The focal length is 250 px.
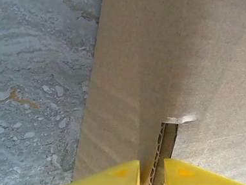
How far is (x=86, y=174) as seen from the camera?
0.426 ft

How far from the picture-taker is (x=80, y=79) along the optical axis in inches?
4.93

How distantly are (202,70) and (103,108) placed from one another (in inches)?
1.99

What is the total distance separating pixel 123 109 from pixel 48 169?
0.182ft

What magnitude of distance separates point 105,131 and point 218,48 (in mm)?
61

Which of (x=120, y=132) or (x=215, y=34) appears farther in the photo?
(x=120, y=132)

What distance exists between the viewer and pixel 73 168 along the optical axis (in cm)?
14.0

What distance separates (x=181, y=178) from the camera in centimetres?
7.4

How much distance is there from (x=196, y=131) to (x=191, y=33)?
0.038 m

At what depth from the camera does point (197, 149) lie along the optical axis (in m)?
0.099

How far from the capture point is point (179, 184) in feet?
0.231

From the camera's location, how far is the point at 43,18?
0.352 ft

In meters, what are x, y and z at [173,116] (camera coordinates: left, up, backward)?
(-0.017, -0.008, -0.086)

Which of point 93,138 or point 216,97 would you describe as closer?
point 216,97

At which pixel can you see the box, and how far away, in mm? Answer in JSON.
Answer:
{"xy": [227, 64], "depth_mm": 93}

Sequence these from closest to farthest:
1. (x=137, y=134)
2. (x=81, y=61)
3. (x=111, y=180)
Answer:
1. (x=111, y=180)
2. (x=137, y=134)
3. (x=81, y=61)

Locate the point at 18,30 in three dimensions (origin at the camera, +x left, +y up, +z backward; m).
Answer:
(0.042, 0.025, -0.104)

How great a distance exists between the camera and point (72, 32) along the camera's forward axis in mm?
115
